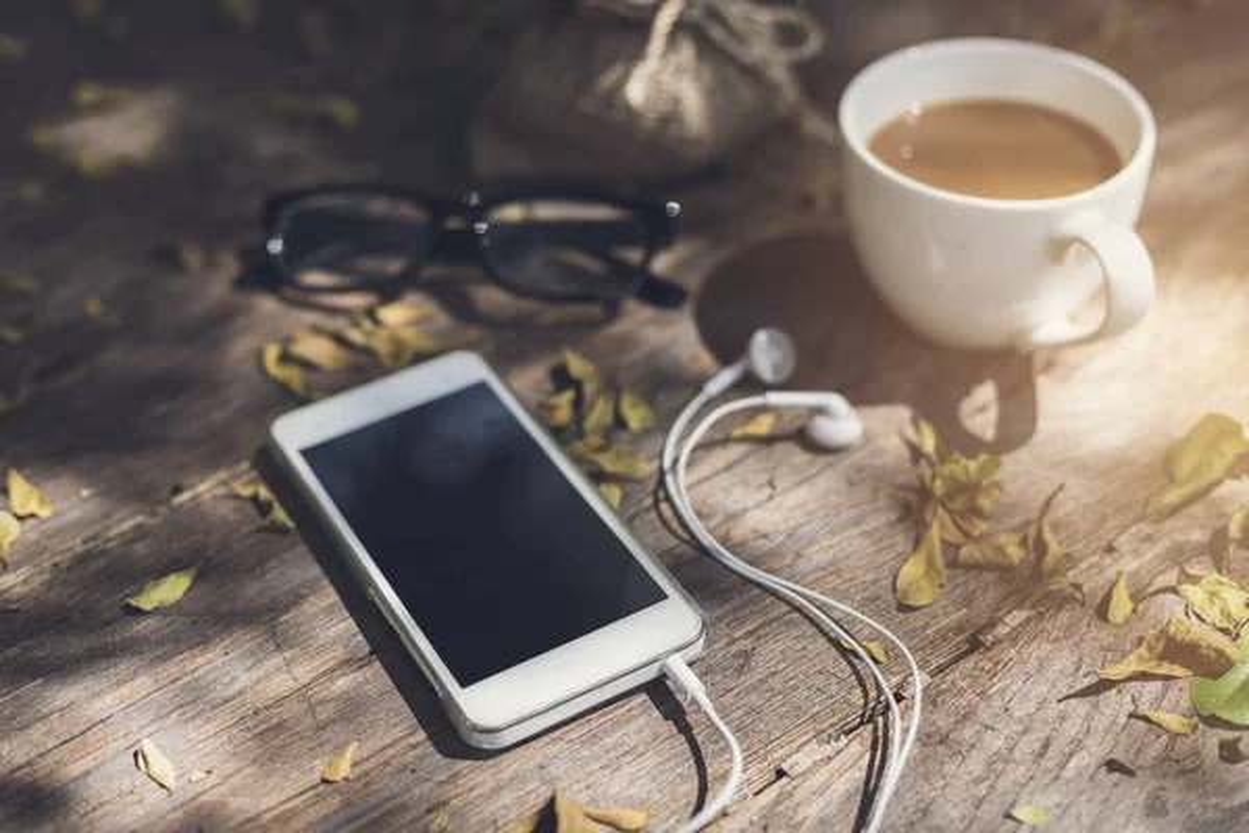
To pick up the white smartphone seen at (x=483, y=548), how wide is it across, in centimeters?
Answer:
about 6.6 cm
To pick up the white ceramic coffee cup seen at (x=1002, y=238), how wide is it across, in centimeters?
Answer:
about 9.6 cm
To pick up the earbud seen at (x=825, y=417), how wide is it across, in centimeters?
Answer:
about 1.5 cm
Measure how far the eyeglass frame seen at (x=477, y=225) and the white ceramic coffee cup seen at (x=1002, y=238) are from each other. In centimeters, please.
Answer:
about 18.0 cm
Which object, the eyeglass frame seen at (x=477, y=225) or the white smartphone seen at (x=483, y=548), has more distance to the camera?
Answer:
the eyeglass frame
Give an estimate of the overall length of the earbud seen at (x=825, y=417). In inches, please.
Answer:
about 1.2 in
